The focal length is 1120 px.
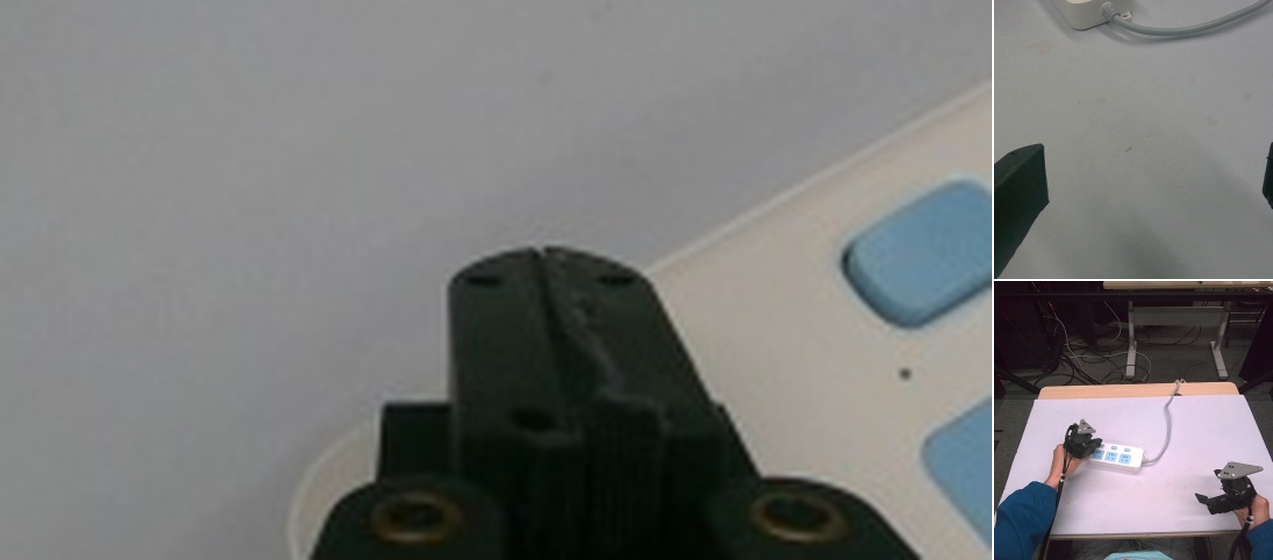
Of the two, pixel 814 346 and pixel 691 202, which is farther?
pixel 691 202

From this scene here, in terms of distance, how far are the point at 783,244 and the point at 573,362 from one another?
4.2 cm

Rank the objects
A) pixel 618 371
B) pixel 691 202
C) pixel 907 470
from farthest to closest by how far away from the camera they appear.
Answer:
1. pixel 691 202
2. pixel 907 470
3. pixel 618 371

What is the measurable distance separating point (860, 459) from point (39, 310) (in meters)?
0.11

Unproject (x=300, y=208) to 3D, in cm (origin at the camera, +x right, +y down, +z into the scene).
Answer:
(-2.9, -1.0, 16.3)

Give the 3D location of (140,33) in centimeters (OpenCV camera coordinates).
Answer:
(-5.8, -4.0, 18.3)

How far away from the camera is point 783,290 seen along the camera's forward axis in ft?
0.39

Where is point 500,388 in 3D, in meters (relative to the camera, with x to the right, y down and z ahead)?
(0.000, 0.008, 0.086)

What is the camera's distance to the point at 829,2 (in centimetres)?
17.9

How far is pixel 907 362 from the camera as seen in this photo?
113mm

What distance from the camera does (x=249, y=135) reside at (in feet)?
0.56

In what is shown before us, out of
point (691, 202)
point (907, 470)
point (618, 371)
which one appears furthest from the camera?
point (691, 202)

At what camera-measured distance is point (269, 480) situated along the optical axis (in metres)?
0.14

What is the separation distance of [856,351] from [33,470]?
0.10 meters

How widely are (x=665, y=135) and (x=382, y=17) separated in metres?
0.05

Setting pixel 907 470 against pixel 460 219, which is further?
pixel 460 219

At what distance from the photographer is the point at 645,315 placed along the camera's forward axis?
0.10 m

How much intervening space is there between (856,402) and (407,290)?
0.07 meters

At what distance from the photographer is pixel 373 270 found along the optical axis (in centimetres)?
15.7

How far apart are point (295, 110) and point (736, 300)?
83mm

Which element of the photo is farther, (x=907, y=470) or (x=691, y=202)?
(x=691, y=202)

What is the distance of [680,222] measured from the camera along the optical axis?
0.16 m

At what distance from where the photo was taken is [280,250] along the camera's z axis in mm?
160
